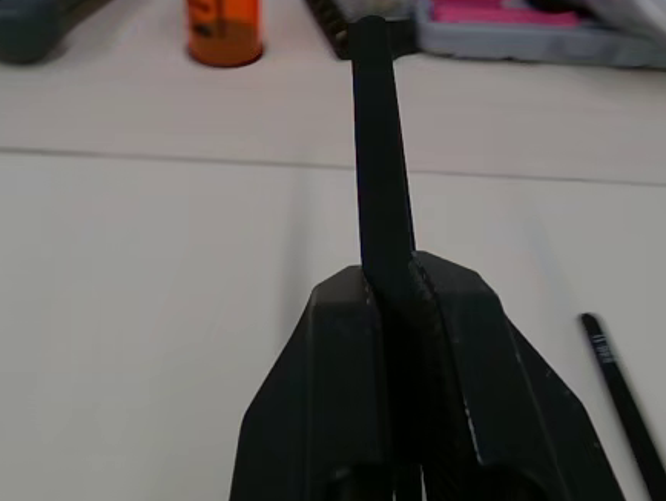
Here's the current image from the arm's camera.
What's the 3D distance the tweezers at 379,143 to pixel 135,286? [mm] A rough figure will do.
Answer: Close to 140 mm.
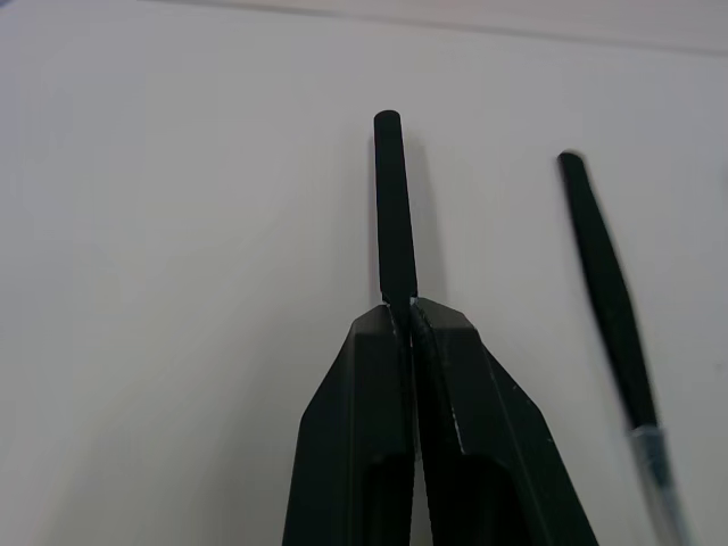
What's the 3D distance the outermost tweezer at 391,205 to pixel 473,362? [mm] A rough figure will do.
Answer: Close to 63 mm.
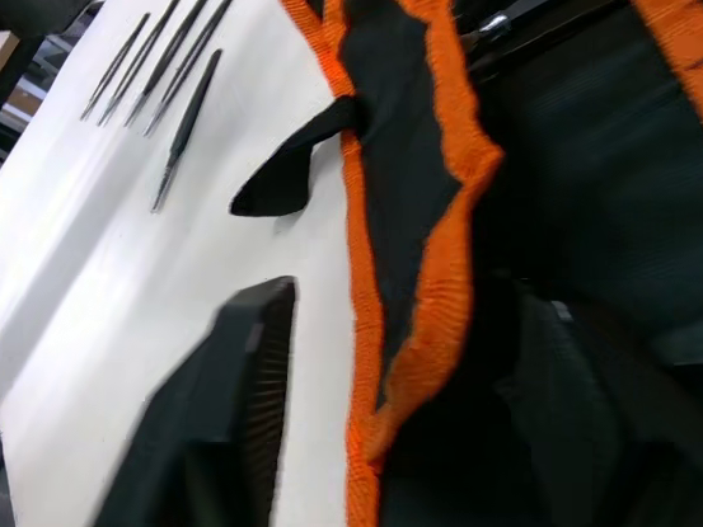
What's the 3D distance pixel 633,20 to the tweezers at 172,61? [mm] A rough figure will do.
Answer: Close to 318 mm.
